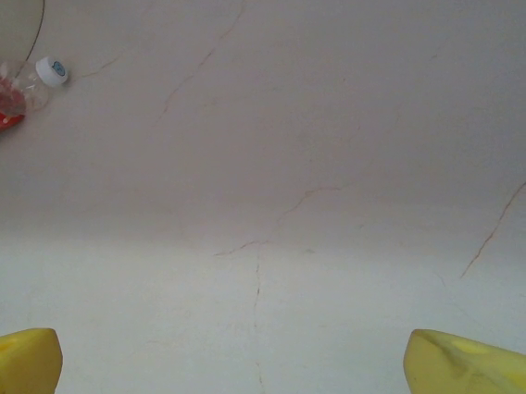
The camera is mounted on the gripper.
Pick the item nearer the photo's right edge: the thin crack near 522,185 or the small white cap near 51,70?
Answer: the thin crack
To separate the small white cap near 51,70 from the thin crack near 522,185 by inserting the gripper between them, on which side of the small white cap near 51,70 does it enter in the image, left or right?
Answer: right
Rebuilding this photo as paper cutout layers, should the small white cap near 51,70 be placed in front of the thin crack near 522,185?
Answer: no
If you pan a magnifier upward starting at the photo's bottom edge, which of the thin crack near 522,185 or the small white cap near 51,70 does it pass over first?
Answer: the thin crack
